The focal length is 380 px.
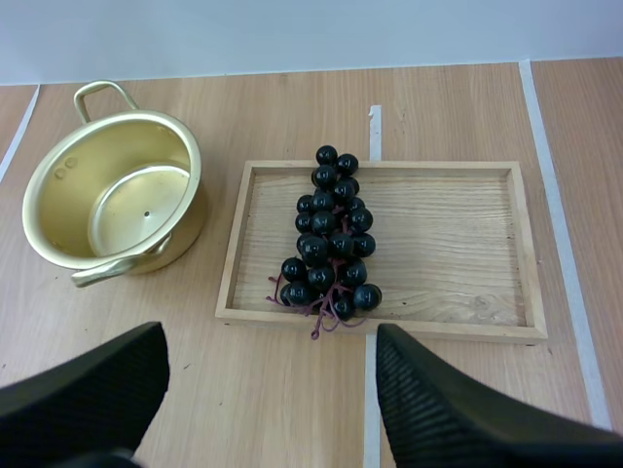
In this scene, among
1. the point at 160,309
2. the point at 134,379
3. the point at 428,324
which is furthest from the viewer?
the point at 160,309

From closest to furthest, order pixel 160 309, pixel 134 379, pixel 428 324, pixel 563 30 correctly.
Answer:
1. pixel 134 379
2. pixel 428 324
3. pixel 160 309
4. pixel 563 30

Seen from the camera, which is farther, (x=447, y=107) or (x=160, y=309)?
(x=447, y=107)

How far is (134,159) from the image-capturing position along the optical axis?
40.9cm

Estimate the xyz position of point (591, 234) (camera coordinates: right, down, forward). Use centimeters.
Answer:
(24.3, -0.2, 33.0)

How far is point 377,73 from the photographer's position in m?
0.44

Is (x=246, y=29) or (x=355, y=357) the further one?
(x=246, y=29)

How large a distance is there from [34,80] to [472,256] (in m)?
0.59

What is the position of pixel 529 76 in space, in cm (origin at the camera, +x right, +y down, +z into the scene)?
(23.4, -17.5, 41.0)

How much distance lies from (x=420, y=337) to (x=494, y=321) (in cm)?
6.0

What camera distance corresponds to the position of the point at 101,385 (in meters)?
0.08

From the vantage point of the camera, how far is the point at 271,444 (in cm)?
29.4

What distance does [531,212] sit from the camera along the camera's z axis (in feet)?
1.13

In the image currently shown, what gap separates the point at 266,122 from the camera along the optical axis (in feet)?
1.42

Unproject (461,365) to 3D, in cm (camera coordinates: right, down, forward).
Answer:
(11.7, 10.2, 30.0)

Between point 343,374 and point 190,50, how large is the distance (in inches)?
15.61

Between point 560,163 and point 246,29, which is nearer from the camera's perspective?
point 560,163

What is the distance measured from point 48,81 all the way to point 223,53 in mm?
260

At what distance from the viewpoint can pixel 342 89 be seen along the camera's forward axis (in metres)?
0.44

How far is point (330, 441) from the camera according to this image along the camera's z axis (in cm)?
29.0

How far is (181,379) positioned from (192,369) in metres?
0.01

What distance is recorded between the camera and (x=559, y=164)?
361 mm

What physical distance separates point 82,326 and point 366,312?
0.27 metres
